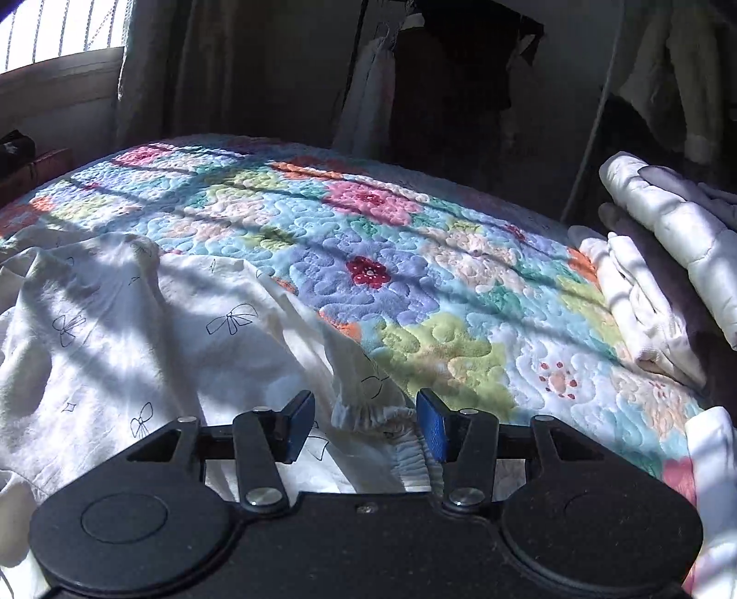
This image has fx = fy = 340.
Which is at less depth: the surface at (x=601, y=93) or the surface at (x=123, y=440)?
The surface at (x=123, y=440).
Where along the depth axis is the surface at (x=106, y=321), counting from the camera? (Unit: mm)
I'd say 203 millimetres.
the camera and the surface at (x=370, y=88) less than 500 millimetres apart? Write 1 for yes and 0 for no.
0
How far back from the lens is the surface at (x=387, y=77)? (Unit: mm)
The depth is 794 millimetres.
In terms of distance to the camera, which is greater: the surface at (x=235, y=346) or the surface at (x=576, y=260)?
The surface at (x=576, y=260) lies farther out.
